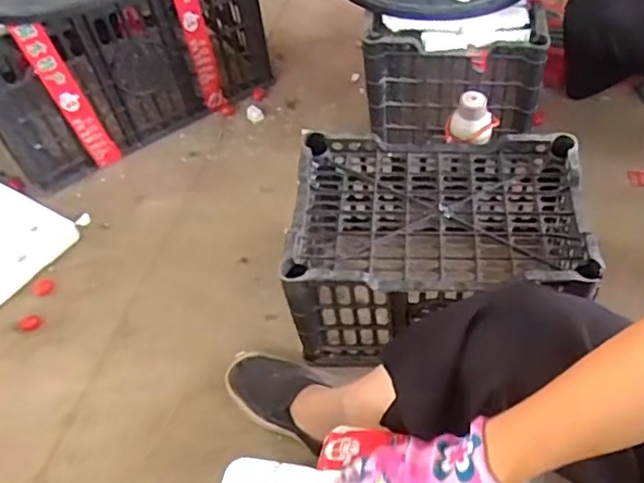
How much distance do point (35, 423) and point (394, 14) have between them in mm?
760

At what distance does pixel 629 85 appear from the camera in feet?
3.73

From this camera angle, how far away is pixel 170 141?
1200 mm

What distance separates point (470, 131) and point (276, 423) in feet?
1.66

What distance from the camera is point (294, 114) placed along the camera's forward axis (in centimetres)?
124.7

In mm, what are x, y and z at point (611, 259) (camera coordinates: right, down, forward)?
(480, 30, 965)

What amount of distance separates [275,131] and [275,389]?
556mm

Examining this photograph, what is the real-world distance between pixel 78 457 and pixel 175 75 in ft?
2.11

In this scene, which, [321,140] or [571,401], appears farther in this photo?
[321,140]

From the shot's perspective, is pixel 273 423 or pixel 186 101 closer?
pixel 273 423

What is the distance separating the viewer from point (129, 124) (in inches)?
46.27

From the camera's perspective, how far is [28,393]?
0.92 meters

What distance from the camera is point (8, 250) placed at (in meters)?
1.08

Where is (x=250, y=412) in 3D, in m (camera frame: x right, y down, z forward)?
(-0.090, 0.229, 0.864)

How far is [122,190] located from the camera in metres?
1.15

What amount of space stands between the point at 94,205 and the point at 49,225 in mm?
74

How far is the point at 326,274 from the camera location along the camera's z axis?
0.75 meters

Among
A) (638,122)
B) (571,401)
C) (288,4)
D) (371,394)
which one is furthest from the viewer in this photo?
(288,4)

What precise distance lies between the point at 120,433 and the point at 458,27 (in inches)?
29.57

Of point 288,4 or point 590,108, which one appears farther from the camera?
point 288,4

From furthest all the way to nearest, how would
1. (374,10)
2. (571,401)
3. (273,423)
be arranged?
(374,10) > (273,423) > (571,401)

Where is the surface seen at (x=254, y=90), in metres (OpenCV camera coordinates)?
(-0.128, -0.298, 1.269)

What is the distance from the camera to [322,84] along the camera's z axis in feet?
4.23
